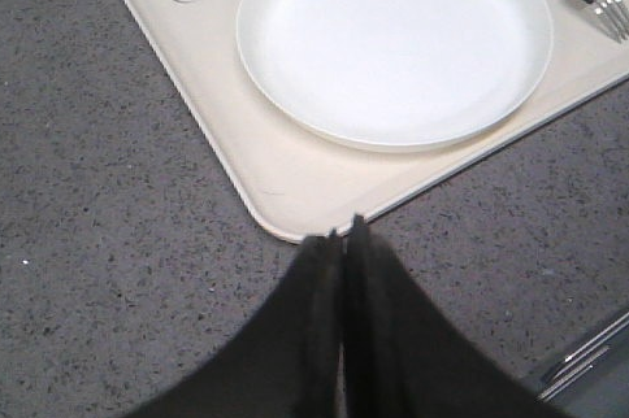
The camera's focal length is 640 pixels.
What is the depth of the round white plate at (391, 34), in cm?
37.1
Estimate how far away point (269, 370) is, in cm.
7.3
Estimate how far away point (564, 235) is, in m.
0.313
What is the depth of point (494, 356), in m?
0.288
